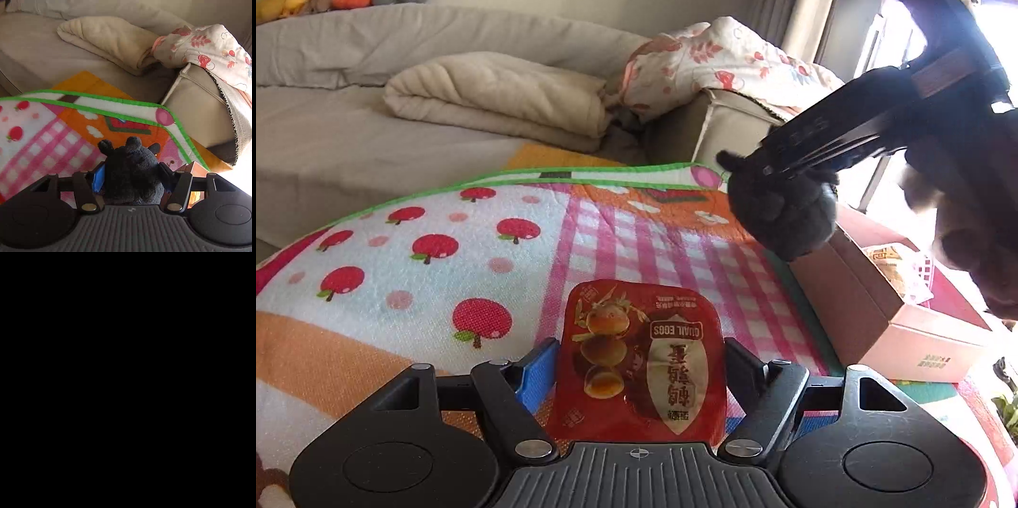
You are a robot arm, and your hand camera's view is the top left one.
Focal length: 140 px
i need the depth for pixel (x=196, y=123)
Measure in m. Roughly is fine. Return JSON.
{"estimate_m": 0.29}
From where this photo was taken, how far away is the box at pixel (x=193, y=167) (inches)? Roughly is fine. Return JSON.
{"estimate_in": 7}
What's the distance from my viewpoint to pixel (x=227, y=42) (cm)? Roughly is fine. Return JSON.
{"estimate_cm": 25}
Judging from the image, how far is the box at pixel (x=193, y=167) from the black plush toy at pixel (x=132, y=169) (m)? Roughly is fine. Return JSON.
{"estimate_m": 0.11}
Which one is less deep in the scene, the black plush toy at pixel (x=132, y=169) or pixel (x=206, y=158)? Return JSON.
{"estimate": "black plush toy at pixel (x=132, y=169)"}
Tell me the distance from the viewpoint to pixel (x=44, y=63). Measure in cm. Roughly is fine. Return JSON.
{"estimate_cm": 44}
